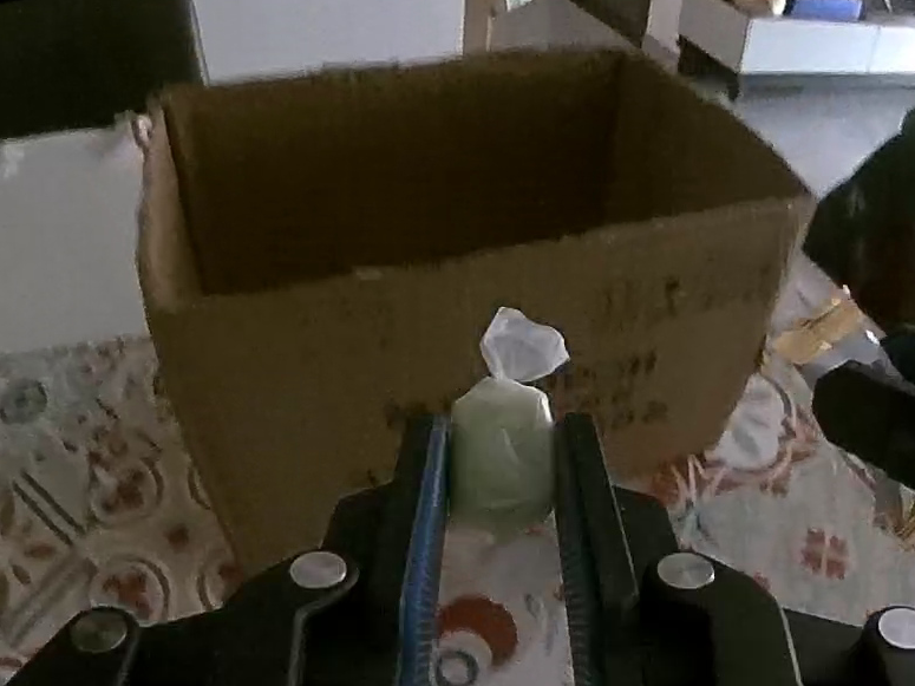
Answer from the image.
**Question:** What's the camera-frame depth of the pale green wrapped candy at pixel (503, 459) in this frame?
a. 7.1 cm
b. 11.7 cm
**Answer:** b. 11.7 cm

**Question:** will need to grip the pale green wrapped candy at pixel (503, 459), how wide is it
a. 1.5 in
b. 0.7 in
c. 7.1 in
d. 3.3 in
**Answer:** b. 0.7 in

